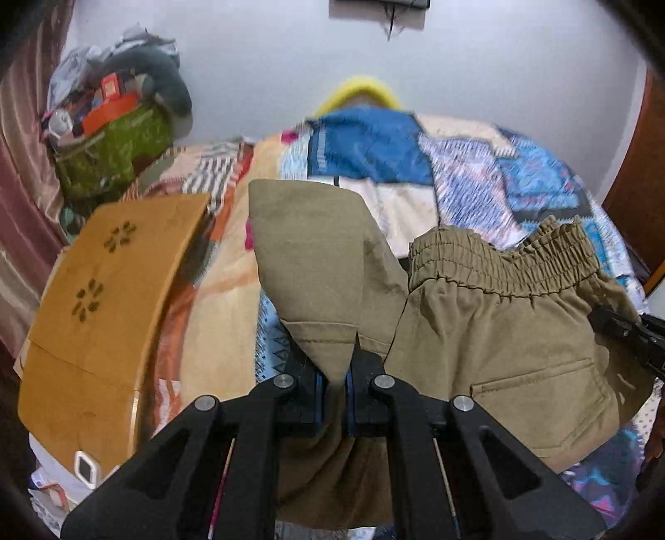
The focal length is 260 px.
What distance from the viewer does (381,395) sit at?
6.5 cm

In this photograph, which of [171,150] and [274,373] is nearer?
[274,373]

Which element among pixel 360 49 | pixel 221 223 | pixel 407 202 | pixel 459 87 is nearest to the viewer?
pixel 407 202

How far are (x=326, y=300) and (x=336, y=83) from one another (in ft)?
3.912

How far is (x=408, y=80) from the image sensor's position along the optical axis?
90.5 centimetres

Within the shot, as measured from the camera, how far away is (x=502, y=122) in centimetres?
99.8

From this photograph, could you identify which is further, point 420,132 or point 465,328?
point 420,132

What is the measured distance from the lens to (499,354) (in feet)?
0.391

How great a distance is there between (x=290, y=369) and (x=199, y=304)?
8.84 inches

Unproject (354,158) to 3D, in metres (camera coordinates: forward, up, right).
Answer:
(0.365, 0.167, 0.029)

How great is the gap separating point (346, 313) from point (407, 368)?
56mm

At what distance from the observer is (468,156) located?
1.292ft

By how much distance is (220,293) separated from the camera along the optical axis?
0.859 ft

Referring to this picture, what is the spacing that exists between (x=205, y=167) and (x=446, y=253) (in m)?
0.580

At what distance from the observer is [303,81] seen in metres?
0.922

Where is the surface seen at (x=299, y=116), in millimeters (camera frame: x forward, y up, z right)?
(1056, 720, -168)

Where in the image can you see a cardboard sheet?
[104, 299]

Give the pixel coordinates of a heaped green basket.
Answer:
[112,154]

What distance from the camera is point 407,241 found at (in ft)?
1.092
